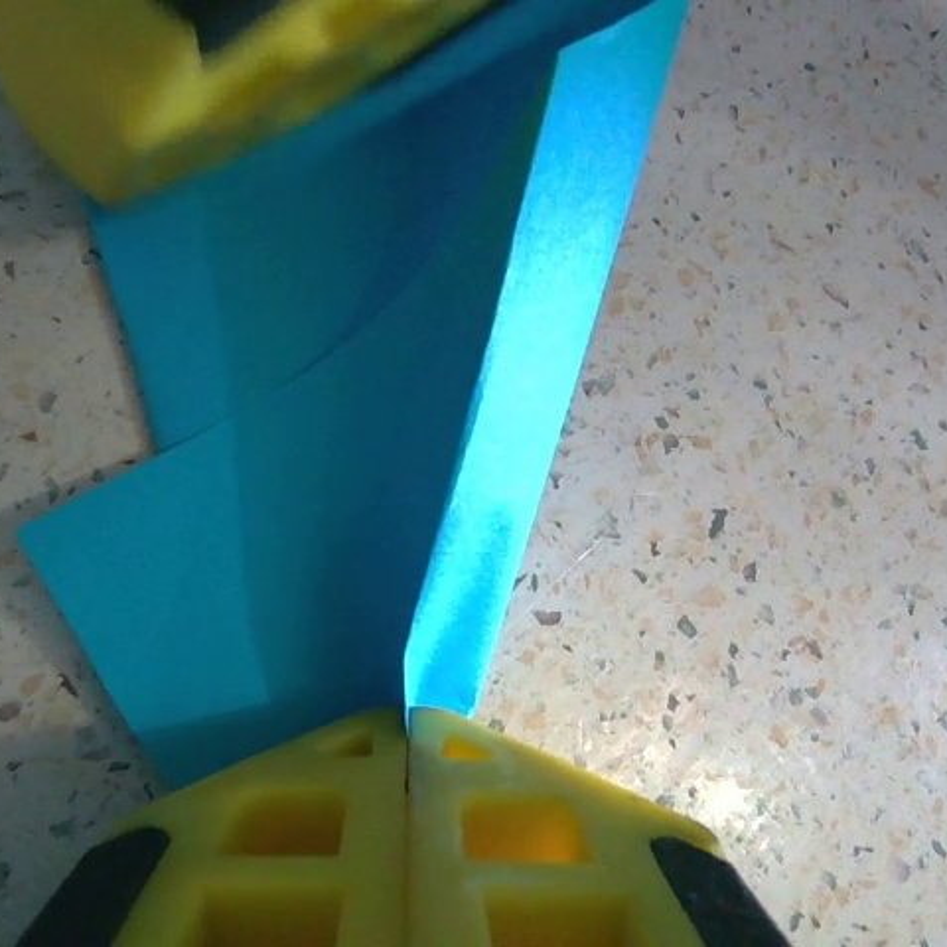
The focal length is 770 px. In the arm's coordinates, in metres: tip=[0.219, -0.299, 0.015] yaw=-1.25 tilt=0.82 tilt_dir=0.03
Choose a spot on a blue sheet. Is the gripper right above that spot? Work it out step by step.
Blue sheet: at (354, 320)
Going straight down, the gripper lands at: (393, 752)
Error right in the picture ≈ -0.009 m
Error up in the picture ≈ 0.056 m
Picture right, in the arm's axes = (cos(yaw), sin(yaw)) = (cos(-1.25), sin(-1.25)) = (0.315, -0.949)
Picture up, in the arm's axes = (-sin(yaw), cos(yaw)) = (0.949, 0.315)
Move = error right × picture right + error up × picture up = -0.009 × (0.315, -0.949) + 0.056 × (0.949, 0.315) = (0.050, 0.026) m
New position = tip + move = (0.219, -0.299) + (0.050, 0.026) = (0.269, -0.273) m
Length of the move = √(0.050² + 0.026²) = 0.056 m
Lined up (within 0.02 m)? 0.056 ≥ 0.02, so no
